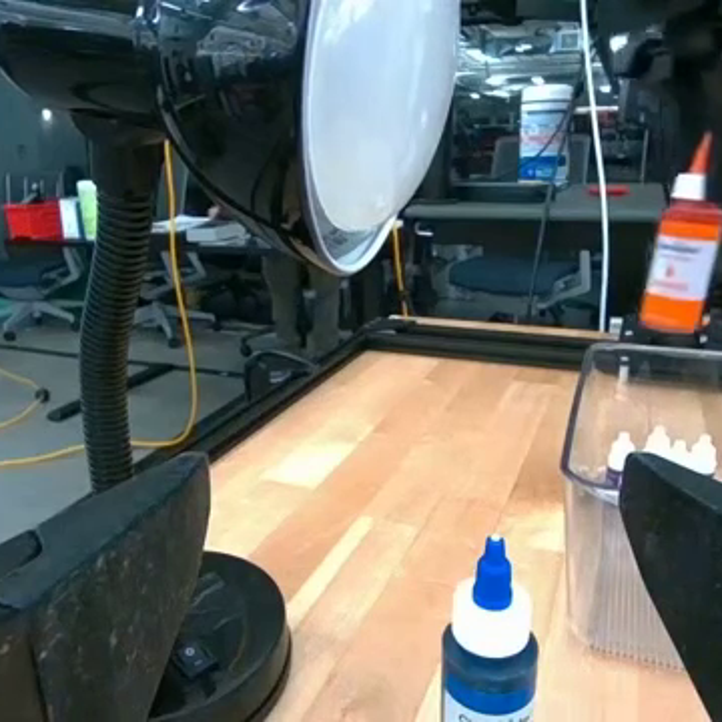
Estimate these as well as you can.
Q: In a depth map from this camera where larger values mean farther, would the orange-topped bottle at (692, 221) have a larger value than the small bottle at (488, 640)?
A: Yes.
Q: With the camera's leftward direction counted as positive, is the sideways correction the gripper needs to line up with the orange-topped bottle at (692, 221) positive or negative?
A: Negative.
Q: If the arm adds an item to the right end of the row formed by the small bottle at (488, 640) and the orange-topped bottle at (692, 221), which one does it go next to, the orange-topped bottle at (692, 221) or the small bottle at (488, 640)?
A: The orange-topped bottle.
Q: Should the photographer's focus distance for the small bottle at (488, 640) be set farther or nearer compared with that for the orange-topped bottle at (692, 221)?
A: Nearer.
